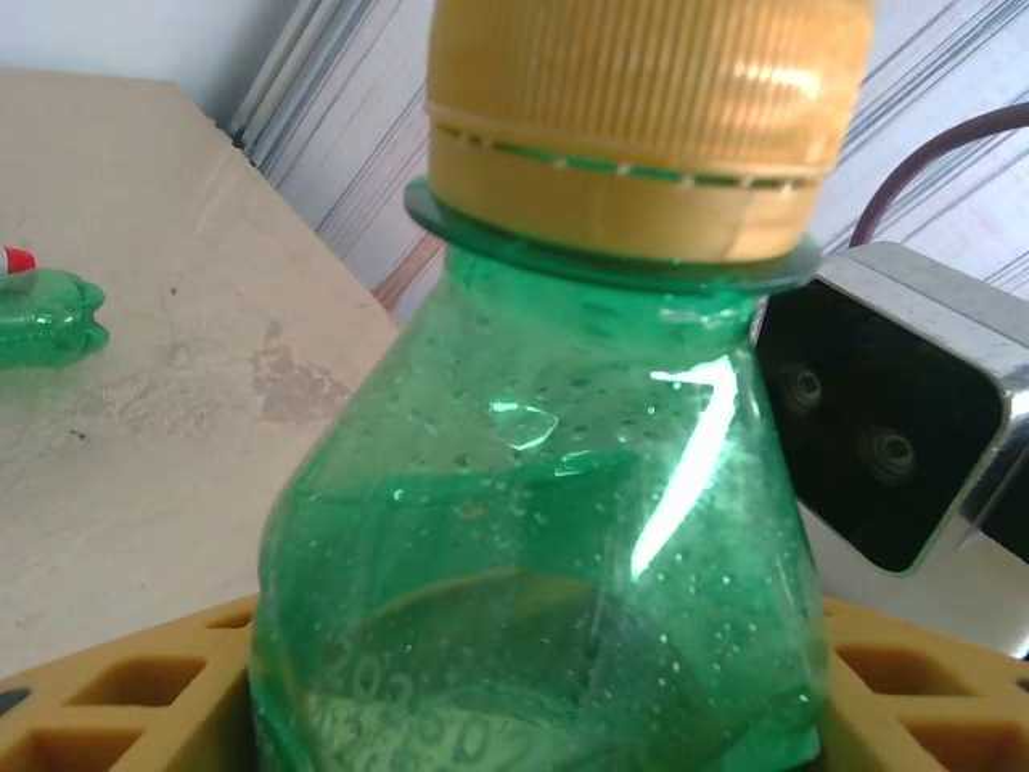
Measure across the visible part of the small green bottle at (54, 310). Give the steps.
Physical span: about 6.0 cm
Edge pixels: (54, 269), (54, 365)
Apparent span = 365 - 269 = 96 px
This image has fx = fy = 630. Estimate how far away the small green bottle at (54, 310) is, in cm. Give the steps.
Depth = focal length * physical span / apparent span = 630 * 6.0 / 96 = 39.4 cm
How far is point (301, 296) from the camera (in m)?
0.622
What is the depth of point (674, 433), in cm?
6.2
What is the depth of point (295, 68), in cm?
70.9
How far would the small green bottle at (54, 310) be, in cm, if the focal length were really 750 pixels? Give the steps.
Depth = focal length * physical span / apparent span = 750 * 6.0 / 96 = 46.9 cm
